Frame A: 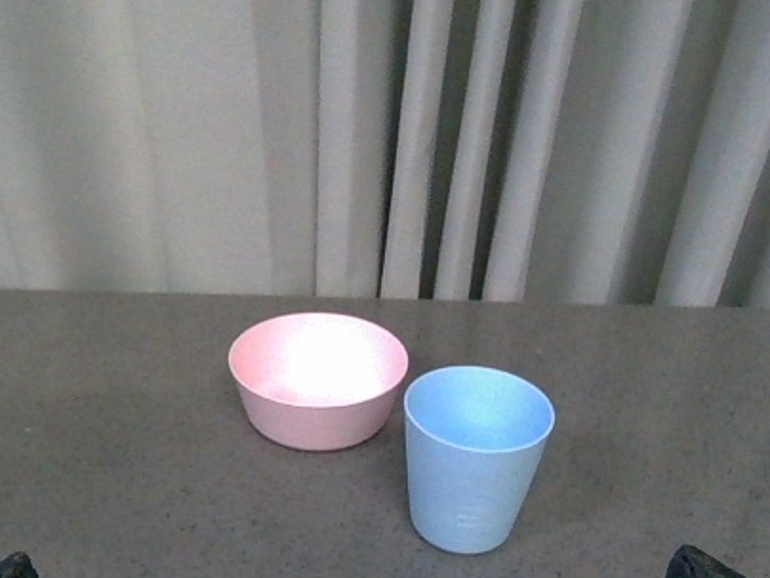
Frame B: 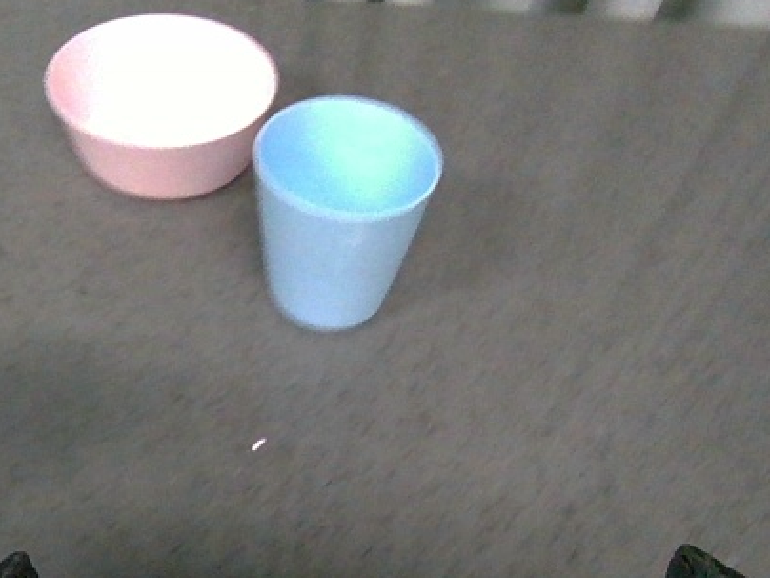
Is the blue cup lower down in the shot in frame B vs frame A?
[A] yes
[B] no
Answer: B
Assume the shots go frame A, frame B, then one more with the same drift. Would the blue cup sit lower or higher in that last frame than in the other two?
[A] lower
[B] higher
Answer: B
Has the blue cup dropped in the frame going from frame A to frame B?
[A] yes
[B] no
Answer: B
